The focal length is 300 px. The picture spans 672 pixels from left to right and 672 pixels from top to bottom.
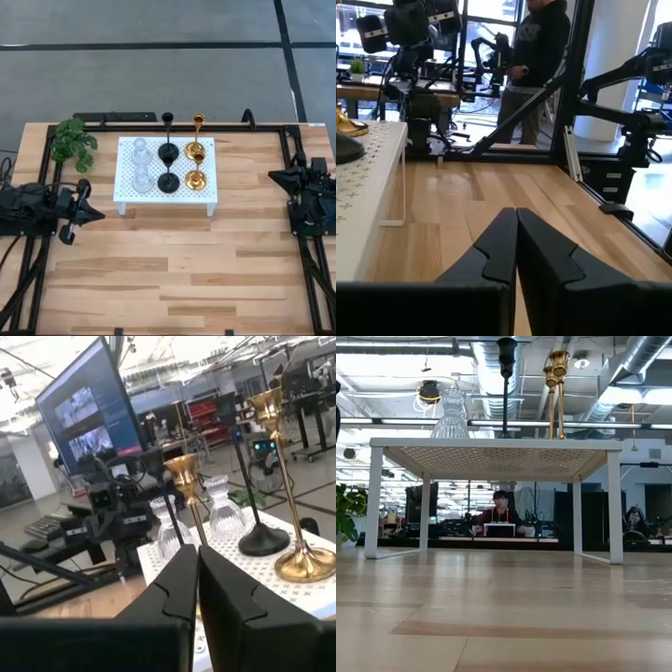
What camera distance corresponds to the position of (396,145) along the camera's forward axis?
0.323 meters

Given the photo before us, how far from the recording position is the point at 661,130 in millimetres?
862

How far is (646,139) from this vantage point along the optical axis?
880 millimetres

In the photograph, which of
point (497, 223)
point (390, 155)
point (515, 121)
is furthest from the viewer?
point (515, 121)

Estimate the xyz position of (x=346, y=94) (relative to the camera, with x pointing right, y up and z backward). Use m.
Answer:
(-1.061, 0.500, -1.984)

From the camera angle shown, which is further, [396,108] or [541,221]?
[396,108]

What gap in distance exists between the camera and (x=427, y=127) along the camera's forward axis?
2.429 feet

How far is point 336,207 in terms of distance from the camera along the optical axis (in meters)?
0.183

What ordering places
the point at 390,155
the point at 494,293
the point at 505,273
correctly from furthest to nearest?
the point at 390,155, the point at 505,273, the point at 494,293

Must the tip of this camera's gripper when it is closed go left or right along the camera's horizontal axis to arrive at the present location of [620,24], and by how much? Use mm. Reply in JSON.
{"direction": "right", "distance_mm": 1435}

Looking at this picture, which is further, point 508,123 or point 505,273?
point 508,123

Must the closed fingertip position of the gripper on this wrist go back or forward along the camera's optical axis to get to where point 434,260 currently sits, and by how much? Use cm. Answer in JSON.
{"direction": "forward", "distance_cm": 28.2}

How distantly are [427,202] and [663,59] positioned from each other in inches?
26.28

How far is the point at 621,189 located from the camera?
35.21 inches

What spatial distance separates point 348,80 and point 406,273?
2077 mm

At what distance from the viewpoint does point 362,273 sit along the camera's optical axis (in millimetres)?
142

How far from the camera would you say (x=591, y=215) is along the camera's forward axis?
1.881ft

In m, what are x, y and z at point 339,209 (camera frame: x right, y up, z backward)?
(-0.102, -0.026, -0.181)

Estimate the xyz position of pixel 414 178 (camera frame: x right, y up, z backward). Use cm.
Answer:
(-19.3, -2.3, -63.9)

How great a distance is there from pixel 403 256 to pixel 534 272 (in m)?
0.355

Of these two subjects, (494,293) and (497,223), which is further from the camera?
(497,223)

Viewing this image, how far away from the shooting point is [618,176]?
34.65 inches

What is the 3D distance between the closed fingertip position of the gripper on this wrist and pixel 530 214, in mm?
12

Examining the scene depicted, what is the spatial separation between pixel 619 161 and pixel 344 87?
1875 mm

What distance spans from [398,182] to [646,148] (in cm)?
69.0

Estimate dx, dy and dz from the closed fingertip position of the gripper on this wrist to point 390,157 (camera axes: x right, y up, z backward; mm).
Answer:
(-113, 31, -174)
